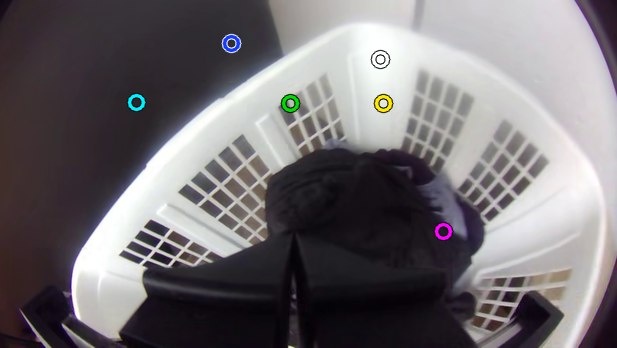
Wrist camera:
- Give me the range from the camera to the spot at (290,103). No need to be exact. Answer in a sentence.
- The photo places the spot at (290,103) at a depth of 25 cm.
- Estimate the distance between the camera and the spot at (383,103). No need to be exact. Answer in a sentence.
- From the viewpoint of this photo, the spot at (383,103) is 30 cm away.
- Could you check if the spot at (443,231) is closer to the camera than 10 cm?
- Nope.
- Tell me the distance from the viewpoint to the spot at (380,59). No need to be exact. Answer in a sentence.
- The camera sees the spot at (380,59) at a depth of 25 cm.
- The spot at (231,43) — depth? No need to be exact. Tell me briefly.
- The scene depth at the spot at (231,43) is 66 cm.
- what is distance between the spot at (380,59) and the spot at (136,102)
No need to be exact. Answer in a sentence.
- Between the spot at (380,59) and the spot at (136,102), the distance is 69 cm.
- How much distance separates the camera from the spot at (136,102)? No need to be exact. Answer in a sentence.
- Along the camera's viewing axis, the spot at (136,102) is 55 cm out.
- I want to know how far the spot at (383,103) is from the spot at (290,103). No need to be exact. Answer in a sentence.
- distance from the spot at (383,103) to the spot at (290,103) is roughly 15 cm
